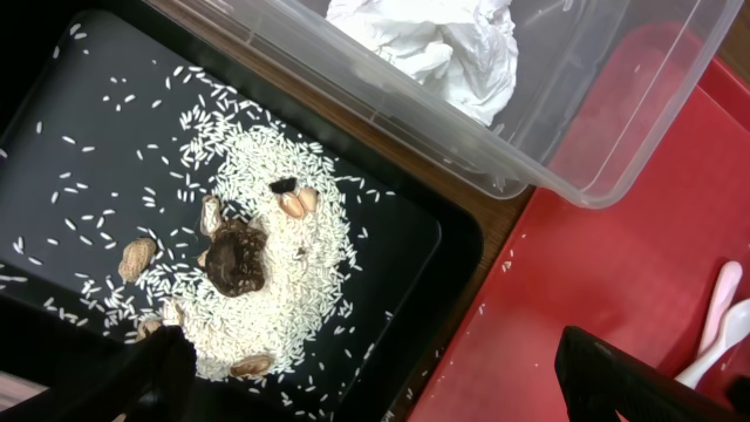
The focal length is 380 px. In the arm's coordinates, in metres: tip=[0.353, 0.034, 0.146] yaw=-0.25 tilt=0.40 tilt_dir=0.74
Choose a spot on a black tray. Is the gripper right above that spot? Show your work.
Black tray: at (420, 261)
Where the gripper would land: (319, 236)
Gap right in the picture ~ 0.070 m
Gap up in the picture ~ -0.021 m
Picture right, in the arm's axes = (cos(yaw), sin(yaw)) = (cos(-0.25), sin(-0.25)) = (0.969, -0.247)
Picture up, in the arm's axes = (-sin(yaw), cos(yaw)) = (0.247, 0.969)
Move = gap right * picture right + gap up * picture up = 0.070 * (0.969, -0.247) + (-0.021) * (0.247, 0.969) = (0.063, -0.038) m
Target = tip + move = (0.353, 0.034) + (0.063, -0.038) = (0.416, -0.004) m
Distance to move = sqrt(0.063**2 + (-0.038)**2) = 0.074 m
Lined up (within 0.02 m)? 0.074 >= 0.02, so no
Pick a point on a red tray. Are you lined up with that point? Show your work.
Red tray: at (611, 270)
Where the gripper would land: (319, 236)
Gap right in the picture ~ 0.233 m
Gap up in the picture ~ -0.035 m
Picture right, in the arm's axes = (cos(yaw), sin(yaw)) = (cos(-0.25), sin(-0.25)) = (0.969, -0.247)
Picture up, in the arm's axes = (-sin(yaw), cos(yaw)) = (0.247, 0.969)
Move = gap right * picture right + gap up * picture up = 0.233 * (0.969, -0.247) + (-0.035) * (0.247, 0.969) = (0.217, -0.091) m
Target = tip + move = (0.353, 0.034) + (0.217, -0.091) = (0.570, -0.057) m
Distance to move = sqrt(0.217**2 + (-0.091)**2) = 0.235 m
Lined up (within 0.02 m)? 0.235 >= 0.02, so no
